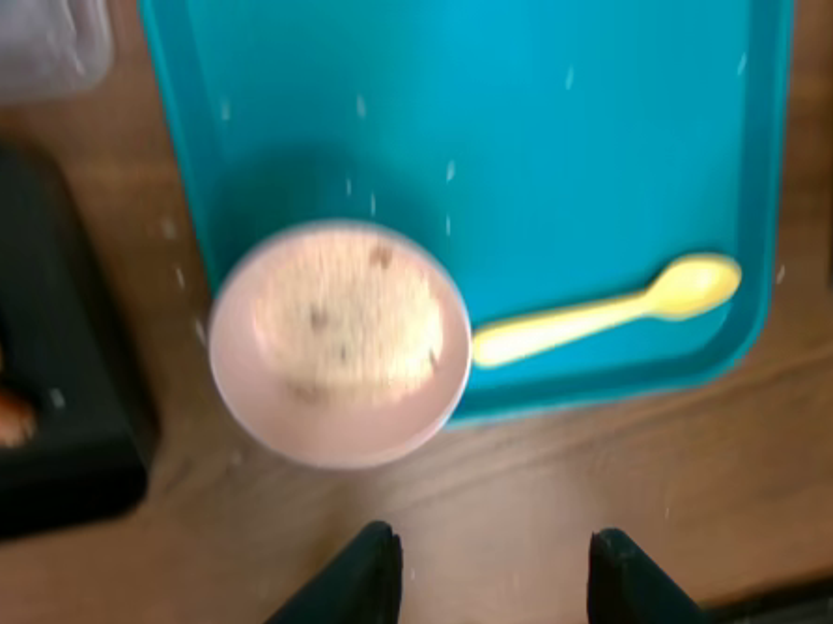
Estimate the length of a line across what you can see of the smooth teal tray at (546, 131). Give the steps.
Actual size ~ 30.4 cm
Edges: (191, 210), (776, 210)
Size in the image = 776 - 191 = 585 px
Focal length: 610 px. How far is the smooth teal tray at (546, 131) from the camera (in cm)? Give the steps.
Depth = focal length * actual size / size in the image = 610 * 30.4 / 585 = 31.7 cm
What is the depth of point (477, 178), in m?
0.313
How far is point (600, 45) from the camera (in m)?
0.303
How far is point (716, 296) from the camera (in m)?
0.351
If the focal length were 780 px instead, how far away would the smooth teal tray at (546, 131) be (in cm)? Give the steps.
Depth = focal length * actual size / size in the image = 780 * 30.4 / 585 = 40.5 cm
